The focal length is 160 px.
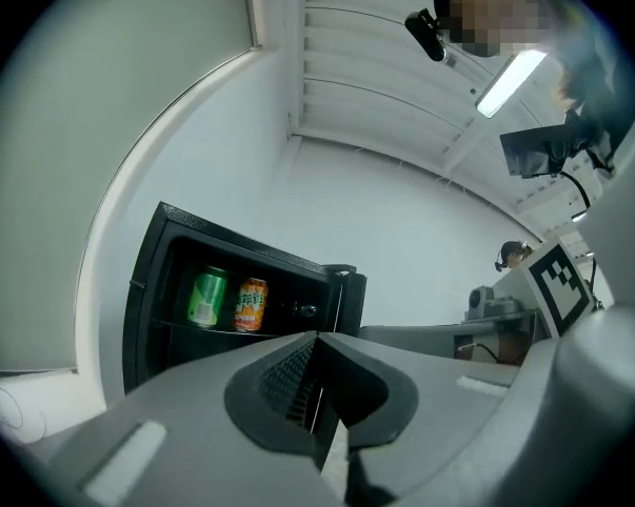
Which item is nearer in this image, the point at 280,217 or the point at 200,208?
the point at 200,208

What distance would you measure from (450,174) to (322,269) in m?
2.900

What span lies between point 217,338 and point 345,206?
1.517 metres

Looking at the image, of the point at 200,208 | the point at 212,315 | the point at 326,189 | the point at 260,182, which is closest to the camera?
the point at 212,315

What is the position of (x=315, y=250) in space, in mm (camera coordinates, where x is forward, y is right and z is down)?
(1390, -19, -24)

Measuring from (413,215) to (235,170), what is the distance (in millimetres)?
1800

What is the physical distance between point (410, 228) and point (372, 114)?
143.9cm

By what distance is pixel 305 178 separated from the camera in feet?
5.173

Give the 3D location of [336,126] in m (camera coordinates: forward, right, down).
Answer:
(1.694, 0.237, -1.601)

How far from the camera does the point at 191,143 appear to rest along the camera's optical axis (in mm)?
466

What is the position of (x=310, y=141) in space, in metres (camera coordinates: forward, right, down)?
(1.740, -0.091, -1.392)

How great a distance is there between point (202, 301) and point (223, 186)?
78.9 cm

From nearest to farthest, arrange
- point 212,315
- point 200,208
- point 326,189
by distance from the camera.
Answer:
point 212,315 → point 200,208 → point 326,189

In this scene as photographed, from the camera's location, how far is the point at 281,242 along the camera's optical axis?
136.9 cm

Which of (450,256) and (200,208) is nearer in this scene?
(200,208)

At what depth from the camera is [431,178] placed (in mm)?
1911

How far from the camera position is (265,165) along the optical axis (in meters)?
1.293

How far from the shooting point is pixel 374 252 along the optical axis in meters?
1.462

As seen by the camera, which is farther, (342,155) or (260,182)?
(342,155)

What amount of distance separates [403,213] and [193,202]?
6.130 feet

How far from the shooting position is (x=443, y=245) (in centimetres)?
162.2

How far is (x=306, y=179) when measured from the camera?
5.163 feet

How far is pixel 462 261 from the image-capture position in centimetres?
161.9
